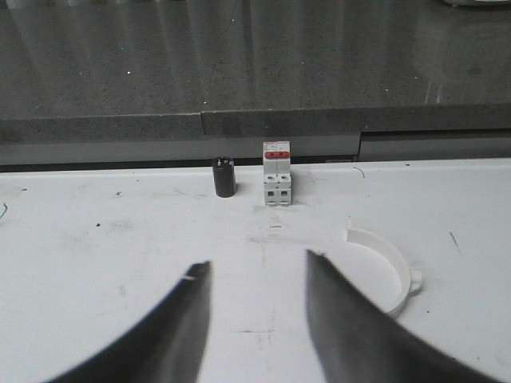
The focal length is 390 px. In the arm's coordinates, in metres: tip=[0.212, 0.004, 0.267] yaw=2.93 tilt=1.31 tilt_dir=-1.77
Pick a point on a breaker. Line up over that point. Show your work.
Breaker: at (275, 152)
Spot straight below the gripper: below the image
Gap right in the image ≈ 0.011 m
Gap up in the image ≈ 0.351 m
Image right, in the arm's axes = (cos(yaw), sin(yaw)) = (cos(2.93), sin(2.93)) = (-0.978, 0.210)
Image up, in the arm's axes = (-sin(yaw), cos(yaw)) = (-0.210, -0.978)
Move = gap right * image right + gap up * image up = 0.011 * (-0.978, 0.210) + 0.351 * (-0.210, -0.978) = (-0.084, -0.341) m
New position = tip + move = (0.212, 0.004) + (-0.084, -0.341) = (0.128, -0.337) m
Length of the move = sqrt((-0.084)^2 + (-0.341)^2) = 0.351 m
Lined up before the move (within 0.02 m)? 0.351 >= 0.02, so no
